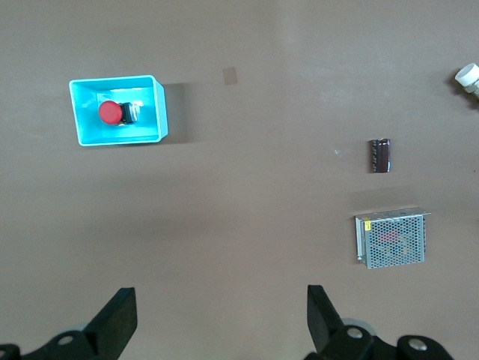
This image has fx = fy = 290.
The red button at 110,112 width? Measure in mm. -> Close to 38 mm.
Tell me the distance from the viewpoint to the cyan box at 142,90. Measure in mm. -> Estimated at 536 mm.
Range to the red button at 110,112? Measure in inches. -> 18.7 in or so.
